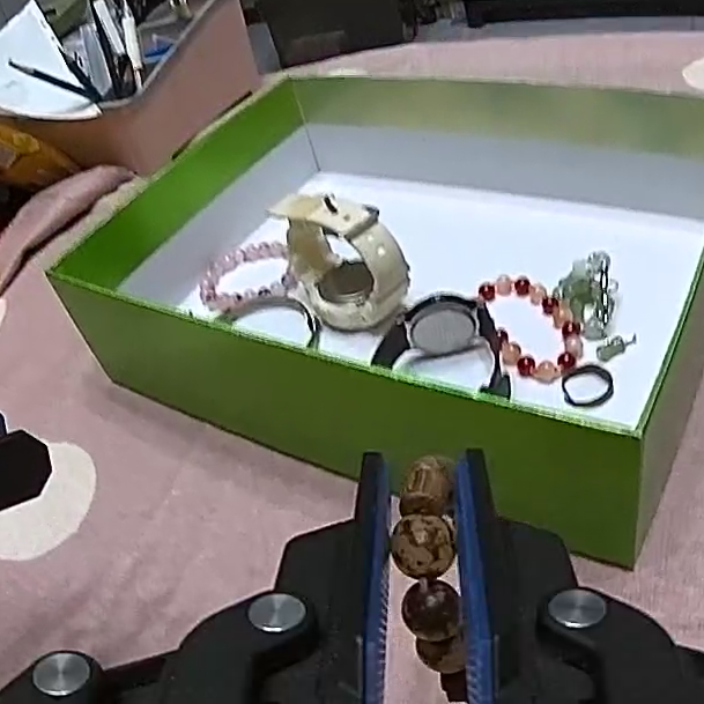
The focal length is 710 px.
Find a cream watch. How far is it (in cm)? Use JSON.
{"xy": [350, 295], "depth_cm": 33.4}
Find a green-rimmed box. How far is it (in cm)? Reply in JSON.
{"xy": [491, 179], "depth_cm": 40.5}
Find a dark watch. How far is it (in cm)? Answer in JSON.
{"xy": [439, 326], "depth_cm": 30.4}
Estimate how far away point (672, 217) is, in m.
0.361
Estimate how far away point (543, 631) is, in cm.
7.7
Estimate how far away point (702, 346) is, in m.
0.252
